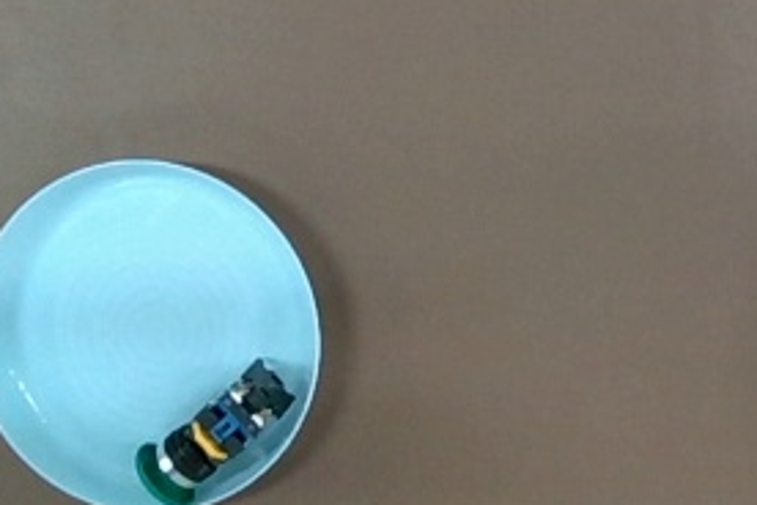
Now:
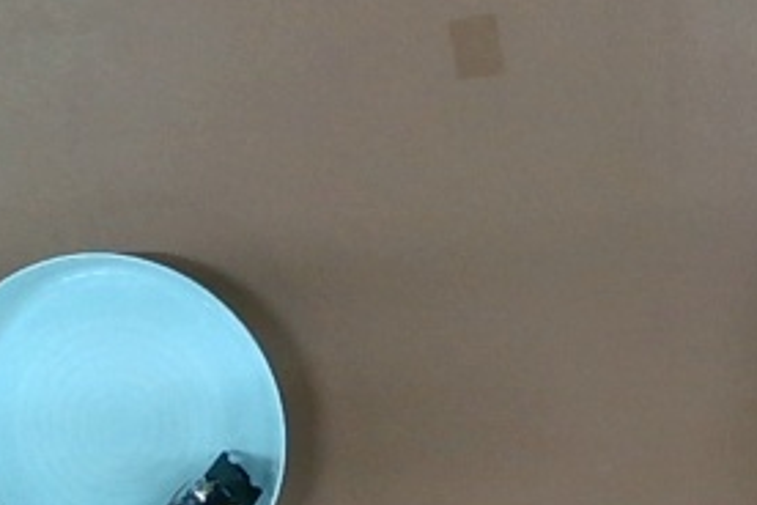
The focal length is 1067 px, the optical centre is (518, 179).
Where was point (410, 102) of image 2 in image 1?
[446, 19]
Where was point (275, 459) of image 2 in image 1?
[309, 365]
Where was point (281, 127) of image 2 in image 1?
[320, 42]
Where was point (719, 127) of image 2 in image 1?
[748, 46]
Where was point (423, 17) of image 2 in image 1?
out of view
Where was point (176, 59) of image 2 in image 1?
out of view
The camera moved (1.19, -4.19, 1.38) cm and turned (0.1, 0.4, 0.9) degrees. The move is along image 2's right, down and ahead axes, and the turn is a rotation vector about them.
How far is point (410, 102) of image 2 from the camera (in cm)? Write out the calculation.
Match in image 1: (446, 19)
Lens distortion: small
Without the rotation = (446, 19) rotated by (-0.1, -0.4, -0.9) degrees = (436, 22)
Shift in y = 22 - 102 = -80 px
Pixels from centre = 22 - 179 = -157 px
Depth = (focal length * move down - pixels from centre * move ahead) / shift = (1067 * (-4.19) - (-157) * 1.38) / (-80) = (-4470.73 - (-216.66)) / (-80) = -4254.07 / (-80) = 53.2 cm
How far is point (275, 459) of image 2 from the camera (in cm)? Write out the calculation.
Match in image 1: (309, 365)
Lens distortion: small
Without the rotation = (309, 365) rotated by (-0.1, -0.4, -0.9) degrees = (304, 371)
Shift in y = 371 - 459 = -88 px
Pixels from centre = 371 - 179 = 192 px
Depth = (focal length * move down - pixels from centre * move ahead) / shift = (1067 * (-4.19) - 192 * 1.38) / (-88) = (-4470.73 - 264.96) / (-88) = -4735.69 / (-88) = 53.8 cm
